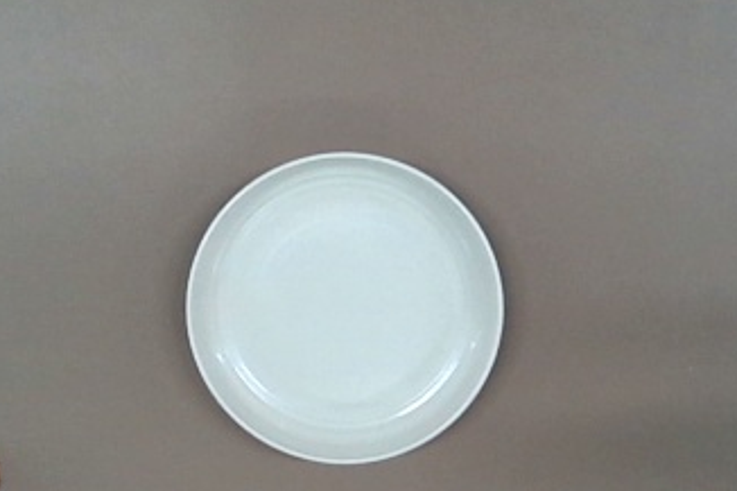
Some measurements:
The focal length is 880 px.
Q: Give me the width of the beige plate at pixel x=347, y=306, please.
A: 201 mm
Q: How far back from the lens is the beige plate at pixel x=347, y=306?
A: 570 mm
